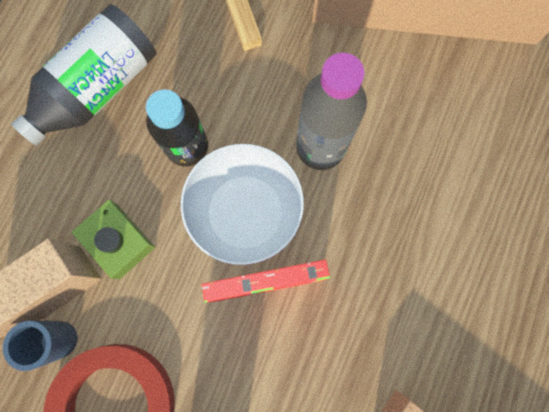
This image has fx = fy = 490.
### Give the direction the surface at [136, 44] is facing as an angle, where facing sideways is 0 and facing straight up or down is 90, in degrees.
37 deg

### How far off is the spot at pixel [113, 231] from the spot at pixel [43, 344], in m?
0.132 m

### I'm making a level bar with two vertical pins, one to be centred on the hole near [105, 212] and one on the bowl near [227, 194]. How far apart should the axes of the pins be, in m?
0.134 m

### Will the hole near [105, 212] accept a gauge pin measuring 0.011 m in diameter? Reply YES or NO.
NO

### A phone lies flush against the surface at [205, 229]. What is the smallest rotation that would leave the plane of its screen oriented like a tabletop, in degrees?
53 deg

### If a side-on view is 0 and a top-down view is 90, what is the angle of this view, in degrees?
79 deg

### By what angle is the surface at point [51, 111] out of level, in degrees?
48 deg

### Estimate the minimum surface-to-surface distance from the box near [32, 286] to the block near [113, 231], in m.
0.008 m

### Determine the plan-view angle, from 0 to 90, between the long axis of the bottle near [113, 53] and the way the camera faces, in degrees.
43 deg

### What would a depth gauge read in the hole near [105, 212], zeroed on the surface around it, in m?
0.007 m

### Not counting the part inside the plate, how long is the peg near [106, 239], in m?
0.013 m

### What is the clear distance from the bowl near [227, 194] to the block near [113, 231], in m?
0.044 m

